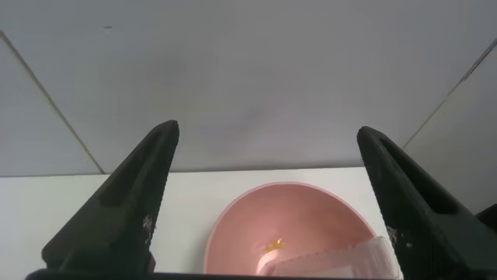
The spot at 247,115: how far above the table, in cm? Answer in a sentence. Its height is 9.9 cm.
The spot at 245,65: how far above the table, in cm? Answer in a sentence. Its height is 16.1 cm.
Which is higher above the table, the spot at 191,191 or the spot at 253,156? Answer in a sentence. The spot at 253,156 is higher.
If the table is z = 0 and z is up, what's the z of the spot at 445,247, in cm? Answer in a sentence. It's 22.1 cm up.
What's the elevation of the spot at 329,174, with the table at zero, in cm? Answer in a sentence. Its height is 0.0 cm.
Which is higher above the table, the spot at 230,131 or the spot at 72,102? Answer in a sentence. The spot at 72,102 is higher.
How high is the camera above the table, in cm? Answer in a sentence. The camera is at 28.5 cm.
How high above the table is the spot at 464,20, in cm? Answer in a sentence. Its height is 20.2 cm.
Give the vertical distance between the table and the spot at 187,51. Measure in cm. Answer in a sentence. Its height is 17.4 cm.
